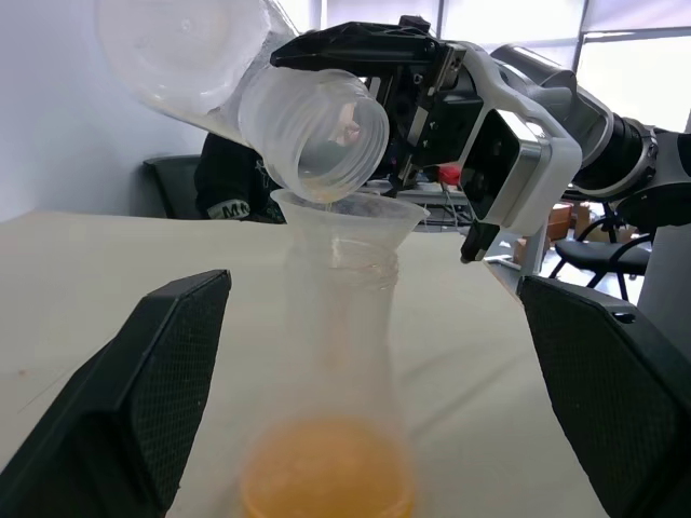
The depth of the point at (455,138) is 18.2 centimetres.
The point at (590,189) lies at roughly 30.7 centimetres from the camera.
Measured from the camera, the point at (402,161) is 19.0 centimetres away.
The point at (609,163) has a depth from the camera of 28.7 centimetres.
